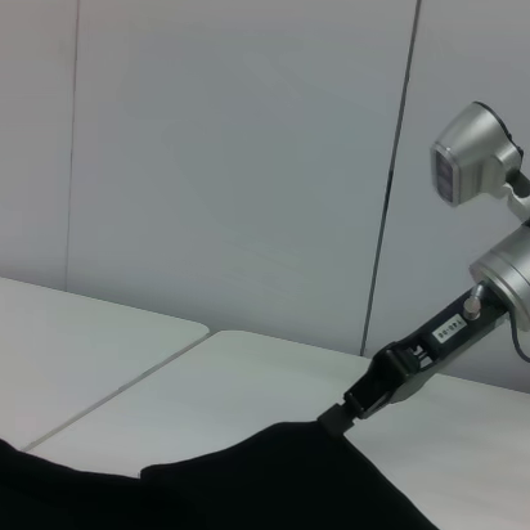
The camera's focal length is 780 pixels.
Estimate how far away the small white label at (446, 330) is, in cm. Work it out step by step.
Physical span ≈ 2.2 cm
Endpoints: (436, 339), (462, 318)
Span in pixels = √((462 - 436)² + (339 - 318)²) = 33 px
Depth = focal length · physical span / span in pixels = 780 · 2.2 / 33 = 52.0 cm
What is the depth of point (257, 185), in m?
0.868
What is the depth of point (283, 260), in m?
0.878
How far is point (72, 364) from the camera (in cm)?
73.5
